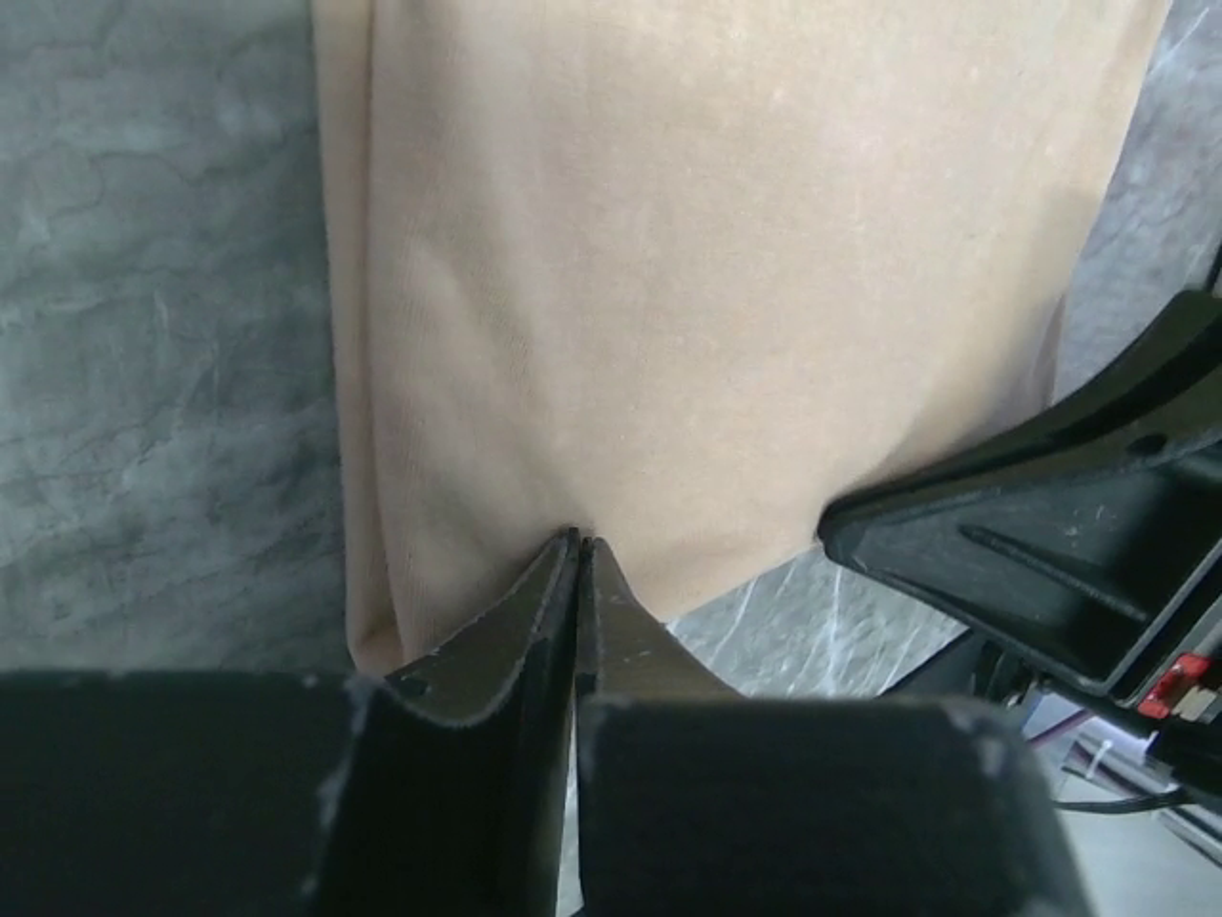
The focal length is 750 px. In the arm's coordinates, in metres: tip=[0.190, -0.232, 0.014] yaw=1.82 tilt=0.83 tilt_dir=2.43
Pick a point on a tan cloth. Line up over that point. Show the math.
Tan cloth: pixel (690, 268)
Going straight down, the gripper lands at: (568, 545)
Offset right in the picture ≈ 0.026 m
Offset up in the picture ≈ 0.053 m
Picture right, in the arm's axes = (cos(yaw), sin(yaw)) = (cos(1.82), sin(1.82)) = (-0.247, 0.969)
Picture up, in the arm's axes = (-sin(yaw), cos(yaw)) = (-0.969, -0.247)
Move = offset right × picture right + offset up × picture up = 0.026 × (-0.247, 0.969) + 0.053 × (-0.969, -0.247) = (-0.058, 0.012) m
Target = tip + move = (0.190, -0.232) + (-0.058, 0.012) = (0.132, -0.220) m
Length of the move = √((-0.058)² + 0.012²) = 0.059 m
Lined up before the move (within 0.02 m)? 0.059 ≥ 0.02, so no
